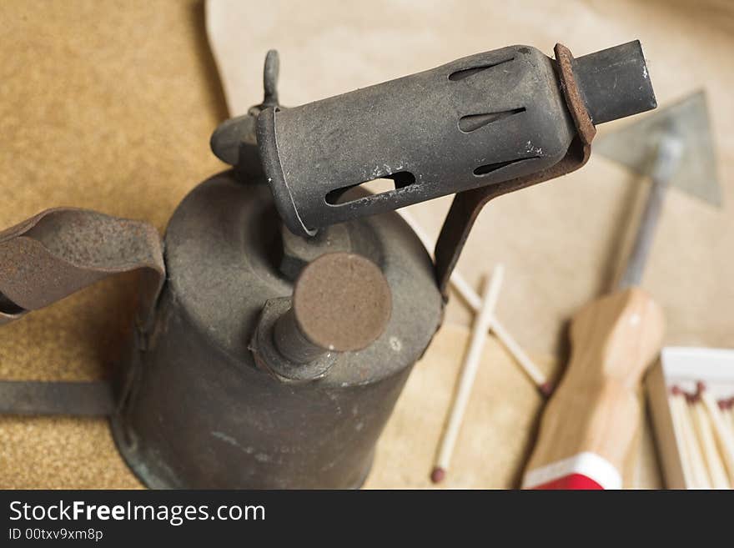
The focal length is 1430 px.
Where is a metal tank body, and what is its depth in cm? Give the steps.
Position in the image: (218, 364)
Endpoints: (160, 486), (385, 213)
Apparent span = sqrt((385 - 160)^2 + (486 - 213)^2) = 354 px
True span: about 6.0 cm
Depth = focal length * true span / apparent span = 1430 * 6.0 / 354 = 24.2 cm
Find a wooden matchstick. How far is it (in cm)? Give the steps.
Position in the image: (467, 374)
Endpoints: (435, 481), (500, 264)
Apparent span = sqrt((500 - 435)^2 + (481 - 264)^2) = 227 px
True span: about 4.8 cm
Depth = focal length * true span / apparent span = 1430 * 4.8 / 227 = 30.2 cm
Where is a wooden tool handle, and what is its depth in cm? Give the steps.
Position in the image: (602, 379)
Endpoints: (570, 456), (639, 289)
Apparent span = sqrt((639 - 570)^2 + (456 - 289)^2) = 181 px
True span: about 3.8 cm
Depth = focal length * true span / apparent span = 1430 * 3.8 / 181 = 30.0 cm
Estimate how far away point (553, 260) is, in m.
0.338
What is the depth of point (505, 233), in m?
0.336
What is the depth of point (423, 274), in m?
0.248
